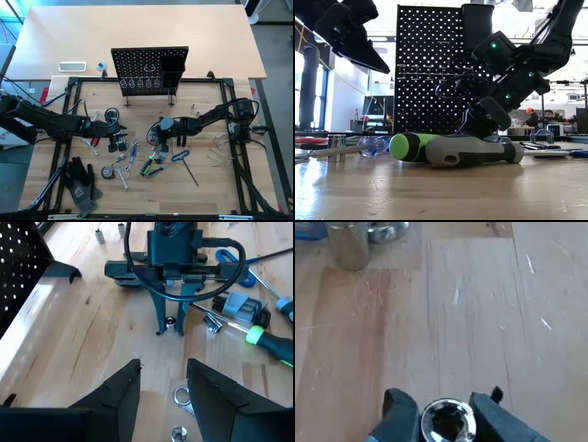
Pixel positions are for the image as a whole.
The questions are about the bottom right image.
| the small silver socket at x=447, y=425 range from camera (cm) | 9.2 |
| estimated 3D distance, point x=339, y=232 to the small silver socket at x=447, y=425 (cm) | 8.5 |
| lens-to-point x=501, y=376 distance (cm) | 11.9 |
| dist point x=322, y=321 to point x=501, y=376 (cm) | 7.2 |
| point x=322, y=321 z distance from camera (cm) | 12.4 |
